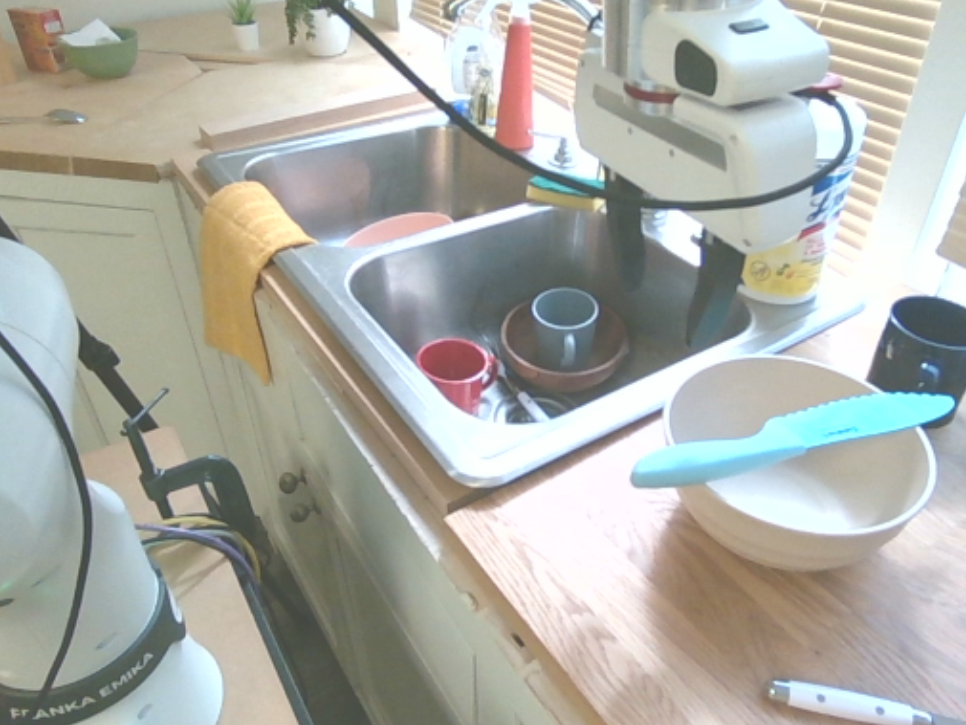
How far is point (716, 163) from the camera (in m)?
0.407
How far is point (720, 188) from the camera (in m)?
0.410
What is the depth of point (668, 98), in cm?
42.2
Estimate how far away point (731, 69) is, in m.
0.357
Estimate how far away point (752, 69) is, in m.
0.358
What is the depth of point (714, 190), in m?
0.415
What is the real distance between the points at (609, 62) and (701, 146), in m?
0.073
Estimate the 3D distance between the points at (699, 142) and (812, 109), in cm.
6.2
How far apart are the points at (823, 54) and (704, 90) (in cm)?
6.0
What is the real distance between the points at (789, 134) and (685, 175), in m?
0.071
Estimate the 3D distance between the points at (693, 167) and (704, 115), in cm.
4.0
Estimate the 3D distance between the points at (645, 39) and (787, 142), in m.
0.092
